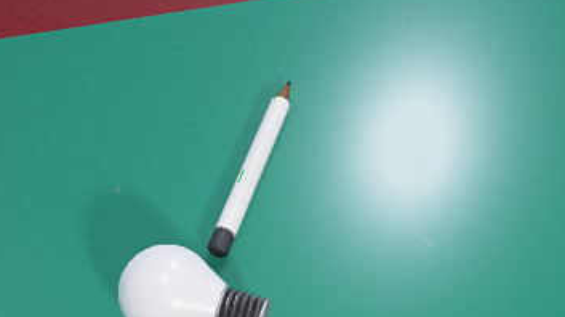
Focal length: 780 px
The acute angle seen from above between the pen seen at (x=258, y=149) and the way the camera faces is 16 degrees.
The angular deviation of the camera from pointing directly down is 40 degrees.
